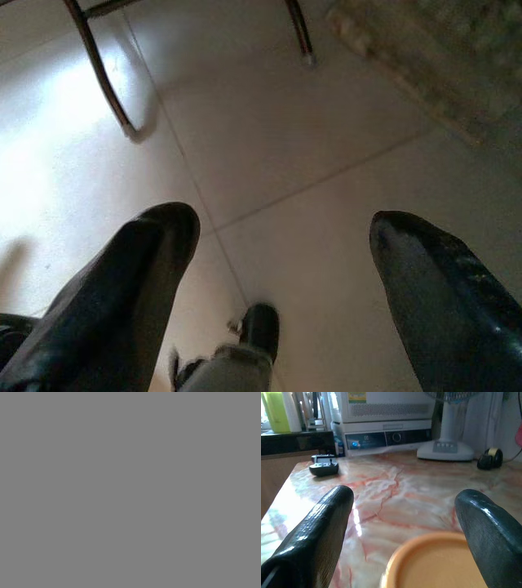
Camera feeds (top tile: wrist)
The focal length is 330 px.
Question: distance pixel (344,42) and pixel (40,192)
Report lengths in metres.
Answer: 0.732 meters

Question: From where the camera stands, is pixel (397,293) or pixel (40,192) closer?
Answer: Pixel (397,293)

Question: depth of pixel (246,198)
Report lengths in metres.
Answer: 0.653 meters

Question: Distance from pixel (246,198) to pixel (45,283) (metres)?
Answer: 0.462 meters

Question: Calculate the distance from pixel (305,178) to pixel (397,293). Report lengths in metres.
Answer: 0.566 meters

